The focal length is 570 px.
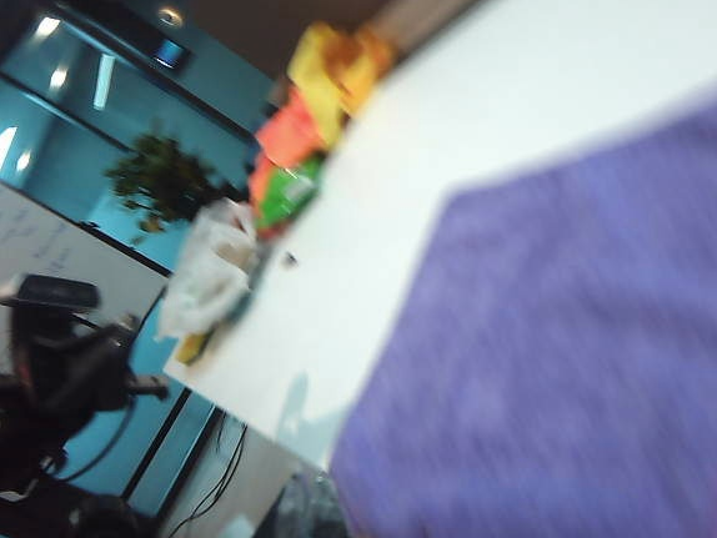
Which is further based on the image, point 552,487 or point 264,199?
point 264,199

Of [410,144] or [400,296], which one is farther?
[410,144]

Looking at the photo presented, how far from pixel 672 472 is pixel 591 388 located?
60 millimetres

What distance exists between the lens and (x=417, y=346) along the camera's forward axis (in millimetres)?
439

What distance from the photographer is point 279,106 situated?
1275 millimetres

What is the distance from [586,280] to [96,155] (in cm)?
461.7

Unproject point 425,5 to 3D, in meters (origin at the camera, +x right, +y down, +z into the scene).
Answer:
(0.102, -0.401, 0.857)

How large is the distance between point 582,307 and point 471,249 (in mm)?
140

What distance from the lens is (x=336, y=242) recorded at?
0.738 metres

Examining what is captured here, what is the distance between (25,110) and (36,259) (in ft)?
6.369

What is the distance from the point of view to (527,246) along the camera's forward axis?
0.387 metres

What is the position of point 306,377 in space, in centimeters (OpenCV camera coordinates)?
(-5.4, 11.3, 59.4)

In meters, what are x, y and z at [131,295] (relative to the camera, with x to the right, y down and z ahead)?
(-1.170, 0.135, 2.962)

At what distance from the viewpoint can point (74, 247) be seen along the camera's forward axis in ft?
9.349

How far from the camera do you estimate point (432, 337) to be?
0.429 m

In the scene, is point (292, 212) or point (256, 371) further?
point (292, 212)

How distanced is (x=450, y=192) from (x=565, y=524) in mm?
331

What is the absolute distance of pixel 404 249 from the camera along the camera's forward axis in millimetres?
555

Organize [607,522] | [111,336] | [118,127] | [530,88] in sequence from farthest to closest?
1. [118,127]
2. [530,88]
3. [111,336]
4. [607,522]

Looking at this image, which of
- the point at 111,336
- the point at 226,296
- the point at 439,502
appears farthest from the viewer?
the point at 226,296

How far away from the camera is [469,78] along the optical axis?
2.090ft

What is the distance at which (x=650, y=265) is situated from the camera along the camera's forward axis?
0.293 m

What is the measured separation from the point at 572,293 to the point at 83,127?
4648 millimetres
